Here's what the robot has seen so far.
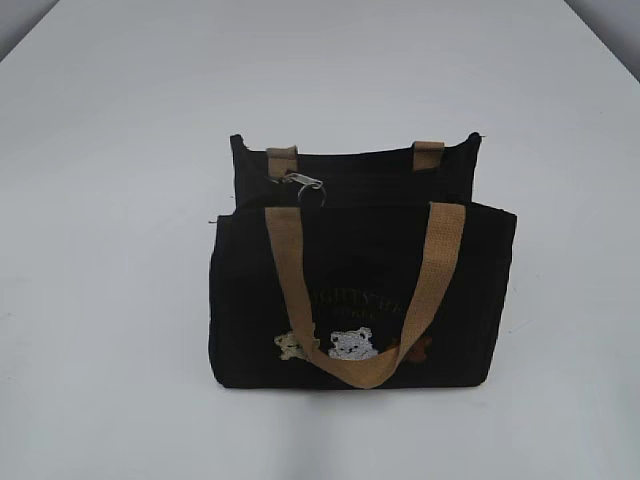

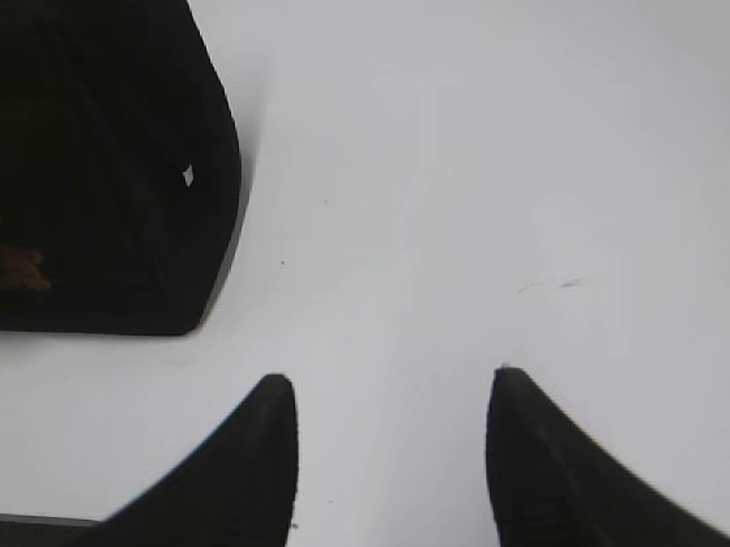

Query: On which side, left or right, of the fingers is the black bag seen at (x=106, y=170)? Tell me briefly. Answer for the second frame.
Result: Hmm, left.
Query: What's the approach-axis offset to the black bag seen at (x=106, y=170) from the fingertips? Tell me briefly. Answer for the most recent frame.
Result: 19.7 centimeters in the pointing direction.
